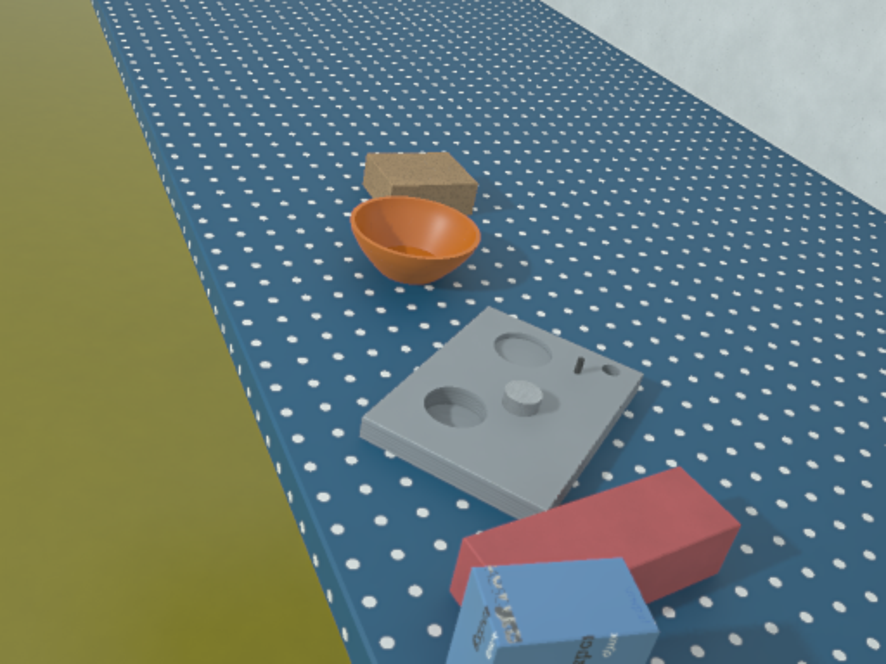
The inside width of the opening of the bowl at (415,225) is 96 mm.
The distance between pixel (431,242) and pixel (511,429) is 241 mm.
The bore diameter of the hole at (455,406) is 40 mm.
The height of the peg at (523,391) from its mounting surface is 10 mm.
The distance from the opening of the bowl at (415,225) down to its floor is 33 mm.
